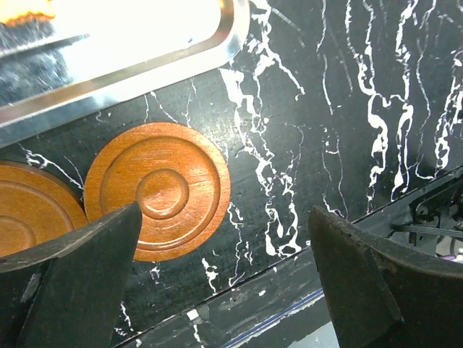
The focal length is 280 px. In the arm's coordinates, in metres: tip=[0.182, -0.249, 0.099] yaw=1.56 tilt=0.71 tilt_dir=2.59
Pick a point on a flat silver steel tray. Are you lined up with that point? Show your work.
Flat silver steel tray: at (145, 75)
Where the gripper would land if it went straight down: (183, 175)
Offset right in the picture ≈ -0.024 m
Offset up in the picture ≈ 0.073 m
Picture right, in the arm's axes = (cos(yaw), sin(yaw)) = (cos(1.56), sin(1.56)) = (0.011, 1.000)
Picture up, in the arm's axes = (-sin(yaw), cos(yaw)) = (-1.000, 0.011)
Move = offset right * picture right + offset up * picture up = -0.024 * (0.011, 1.000) + 0.073 * (-1.000, 0.011) = (-0.073, -0.023) m
New position = tip + move = (0.182, -0.249) + (-0.073, -0.023) = (0.109, -0.272) m
Distance to move = sqrt((-0.073)^2 + (-0.023)^2) = 0.077 m
Lined up (within 0.02 m)? 0.077 >= 0.02, so no
